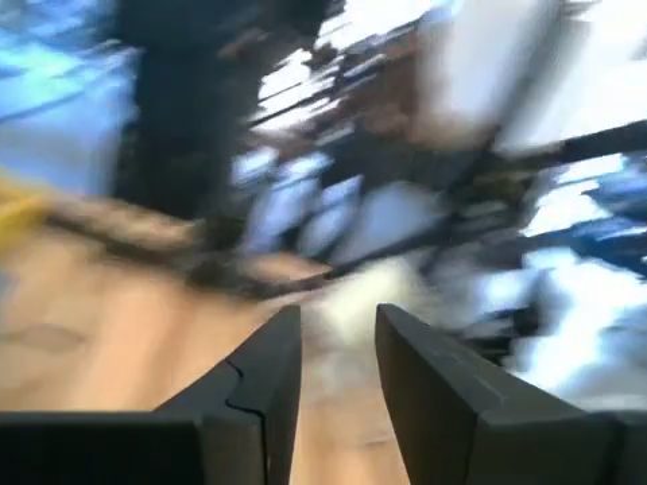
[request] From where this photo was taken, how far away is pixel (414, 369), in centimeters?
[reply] 8.0
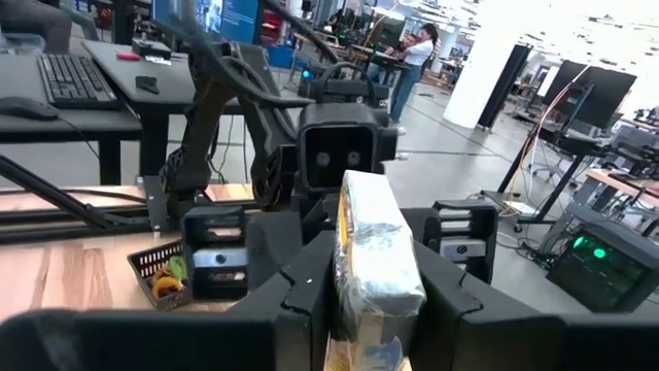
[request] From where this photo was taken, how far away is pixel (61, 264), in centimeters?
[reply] 55.7
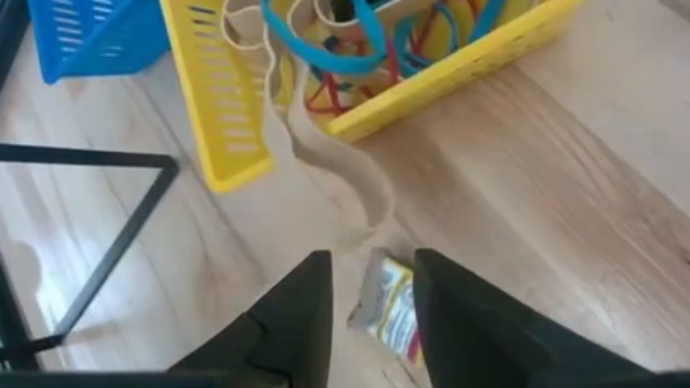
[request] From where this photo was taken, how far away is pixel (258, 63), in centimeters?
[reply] 23.4
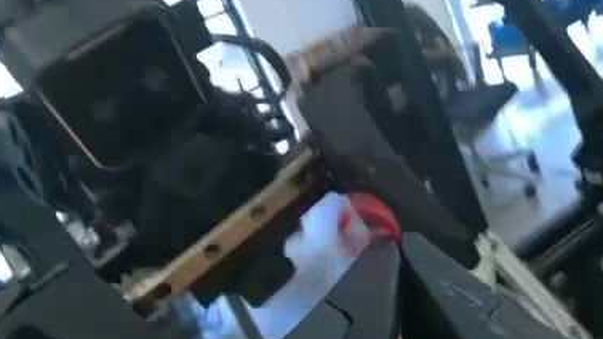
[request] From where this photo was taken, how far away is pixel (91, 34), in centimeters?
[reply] 16.8
